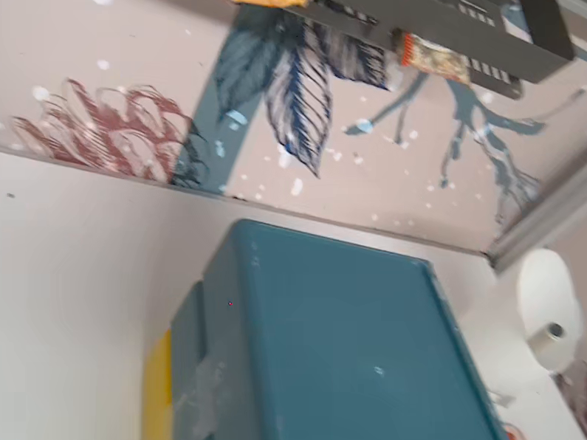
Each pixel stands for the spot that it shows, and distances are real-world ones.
Query: For the log: distance between the spot at (424,417) and the spot at (292,328)? Answer in a sentence.
Result: I'd say 10.0cm.
Query: How far off is the spot at (424,417) from whoever took this picture? Answer in a sentence.
Result: It's roughly 34.1cm from the lens.
Query: Range to the spot at (156,417)? Tell me briefly.
Result: Maybe 43.9cm.
Query: How much farther than the spot at (292,328) is the spot at (182,414) from the camera? Tell me briefly.
Result: 5.8cm farther.
Query: How far away from the viewer does the spot at (133,416) sit? Tell me briefly.
Result: Around 46.8cm.
Query: Now find how far the spot at (209,289) is from the spot at (147,396). Tell me briefly.
Result: Roughly 16.3cm.
Query: Report the depth value at the spot at (147,396). Tell me briefly.
Result: Roughly 47.2cm.
Query: What's the z-distance of the spot at (209,289) from the camera? Answer in a sentence.
Result: The depth is 37.7cm.
